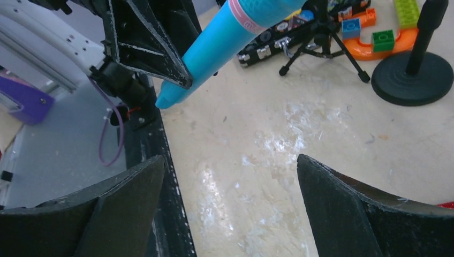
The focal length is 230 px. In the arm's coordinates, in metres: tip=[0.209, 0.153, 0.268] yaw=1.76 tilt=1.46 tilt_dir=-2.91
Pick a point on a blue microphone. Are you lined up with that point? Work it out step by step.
Blue microphone: at (225, 40)
Spot straight below the gripper: (293, 245)
Offset right in the picture ≈ 0.010 m, after correcting for the viewing angle (in raw pixels, the point is left of the landing spot)
Offset up in the picture ≈ 0.095 m
Picture right, in the arm's axes = (cos(yaw), sin(yaw)) = (cos(1.76), sin(1.76)) = (-0.188, 0.982)
Picture up, in the arm's axes = (-sin(yaw), cos(yaw)) = (-0.982, -0.188)
Move = offset right × picture right + offset up × picture up = 0.010 × (-0.188, 0.982) + 0.095 × (-0.982, -0.188) = (-0.095, -0.008) m
New position = tip + move = (0.209, 0.153) + (-0.095, -0.008) = (0.114, 0.145) m
Length of the move = √((-0.095)² + (-0.008)²) = 0.095 m
Lined up (within 0.02 m)? 0.095 ≥ 0.02, so no
